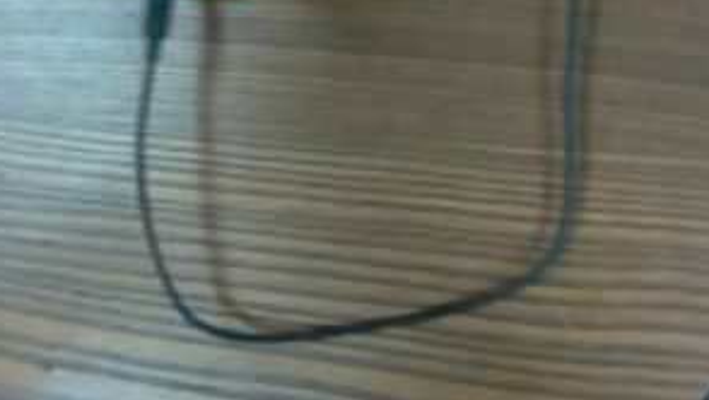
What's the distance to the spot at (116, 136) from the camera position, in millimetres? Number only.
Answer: 376
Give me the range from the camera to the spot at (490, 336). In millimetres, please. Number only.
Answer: 348
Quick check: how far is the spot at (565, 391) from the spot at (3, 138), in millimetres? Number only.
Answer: 292
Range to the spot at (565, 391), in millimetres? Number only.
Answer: 344
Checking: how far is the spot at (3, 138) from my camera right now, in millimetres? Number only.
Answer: 385
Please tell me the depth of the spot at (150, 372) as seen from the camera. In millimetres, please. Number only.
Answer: 375
